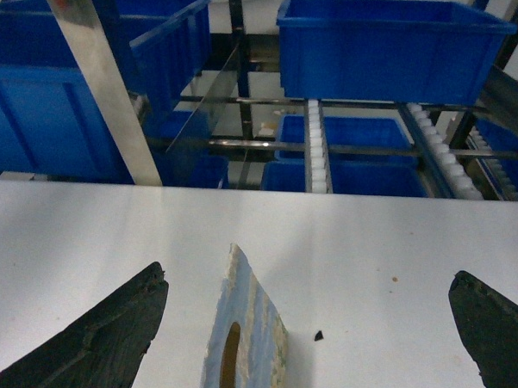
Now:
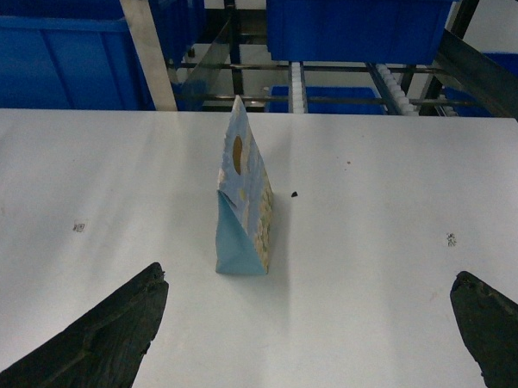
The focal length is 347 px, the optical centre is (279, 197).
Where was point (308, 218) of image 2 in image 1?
[341, 384]
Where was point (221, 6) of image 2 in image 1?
[229, 30]
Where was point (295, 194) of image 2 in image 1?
[319, 335]
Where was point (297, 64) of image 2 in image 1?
[315, 102]
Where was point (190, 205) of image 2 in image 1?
[166, 350]
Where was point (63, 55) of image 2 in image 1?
[18, 108]
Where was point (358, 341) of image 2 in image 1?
out of view
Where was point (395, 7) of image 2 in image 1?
[435, 40]
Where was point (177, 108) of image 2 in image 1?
[162, 182]
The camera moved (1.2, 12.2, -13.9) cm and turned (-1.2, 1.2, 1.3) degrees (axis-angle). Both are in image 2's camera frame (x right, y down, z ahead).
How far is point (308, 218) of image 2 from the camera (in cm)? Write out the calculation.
Same point in image 1: (341, 384)
Lens distortion: small
Corrected for the turn = (341, 384) rotated by (1.2, -1.2, -1.3) degrees = (337, 373)
Disparity in y = 373 - 218 = 155 px
Pixels from centre = 373 - 197 = 176 px
Depth = (focal length · move down - pixels from centre · move ahead) / disparity = (347 · 12.2 - 176 · (-13.9)) / 155 = (4233.4 - (-2446.4)) / 155 = 6679.8 / 155 = 43.1 cm
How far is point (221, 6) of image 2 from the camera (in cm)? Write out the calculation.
Same point in image 1: (229, 30)
Lens distortion: small
Corrected for the turn = (229, 30) rotated by (1.2, -1.2, -1.3) degrees = (217, 22)
Disparity in y = 22 - 6 = 16 px
Pixels from centre = 22 - 197 = -175 px
Depth = (focal length · move down - pixels from centre · move ahead) / disparity = (347 · 12.2 - (-175) · (-13.9)) / 16 = (4233.4 - 2432.5) / 16 = 1800.9 / 16 = 112.6 cm
